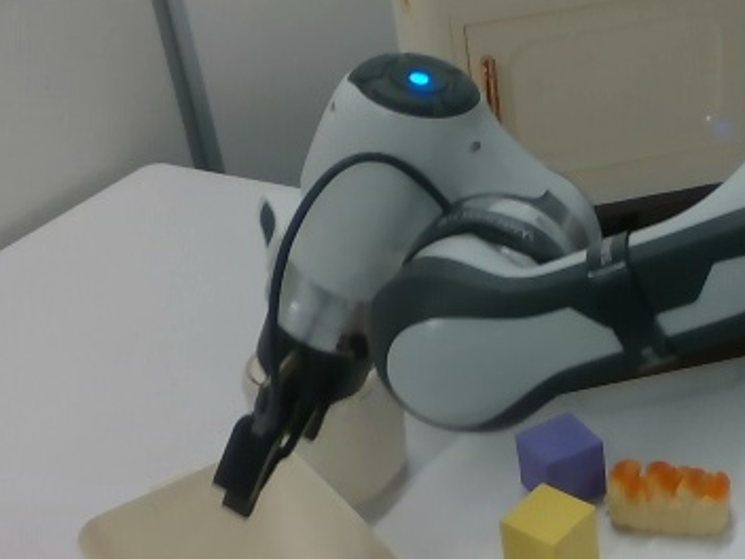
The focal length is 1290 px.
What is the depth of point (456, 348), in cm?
63.2
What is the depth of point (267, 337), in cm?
80.7
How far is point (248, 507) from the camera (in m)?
0.87
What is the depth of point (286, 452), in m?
0.84
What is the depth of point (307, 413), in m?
0.84
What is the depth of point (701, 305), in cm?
60.3
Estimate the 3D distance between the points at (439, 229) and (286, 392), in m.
0.18
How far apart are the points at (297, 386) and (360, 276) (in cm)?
10.7
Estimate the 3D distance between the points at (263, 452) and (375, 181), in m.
0.21
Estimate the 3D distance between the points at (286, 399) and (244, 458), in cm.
4.6
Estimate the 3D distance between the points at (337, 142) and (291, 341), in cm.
15.2
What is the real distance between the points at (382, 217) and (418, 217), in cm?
2.0
